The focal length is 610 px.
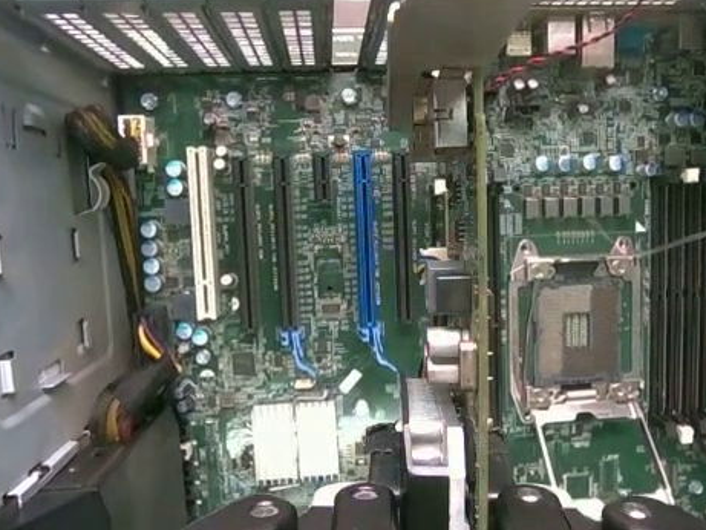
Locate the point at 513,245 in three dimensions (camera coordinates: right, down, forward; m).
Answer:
(0.088, -0.010, 0.323)

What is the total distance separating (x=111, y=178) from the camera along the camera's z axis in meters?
0.286

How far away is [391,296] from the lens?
1.054ft

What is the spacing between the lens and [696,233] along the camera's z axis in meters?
0.322

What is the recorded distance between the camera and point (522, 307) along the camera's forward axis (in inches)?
12.78

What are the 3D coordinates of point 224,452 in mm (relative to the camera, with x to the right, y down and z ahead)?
(-68, 100, 326)

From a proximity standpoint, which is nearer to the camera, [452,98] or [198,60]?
[452,98]

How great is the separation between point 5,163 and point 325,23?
123mm

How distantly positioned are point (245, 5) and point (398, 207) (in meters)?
0.134

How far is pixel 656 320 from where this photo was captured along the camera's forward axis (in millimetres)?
324

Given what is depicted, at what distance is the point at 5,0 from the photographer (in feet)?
0.663

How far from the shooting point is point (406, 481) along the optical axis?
116 millimetres

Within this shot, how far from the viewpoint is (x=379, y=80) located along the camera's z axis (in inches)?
12.35

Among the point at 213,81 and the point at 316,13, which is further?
the point at 213,81

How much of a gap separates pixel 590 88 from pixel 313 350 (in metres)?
0.205

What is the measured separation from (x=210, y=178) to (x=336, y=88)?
79mm

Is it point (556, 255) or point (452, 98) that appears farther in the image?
point (556, 255)

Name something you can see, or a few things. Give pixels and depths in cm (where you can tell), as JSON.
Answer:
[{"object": "motherboard", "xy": [310, 354], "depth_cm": 32.4}, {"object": "CPU socket", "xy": [571, 330], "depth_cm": 32.7}, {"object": "gpu", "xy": [460, 291]}]
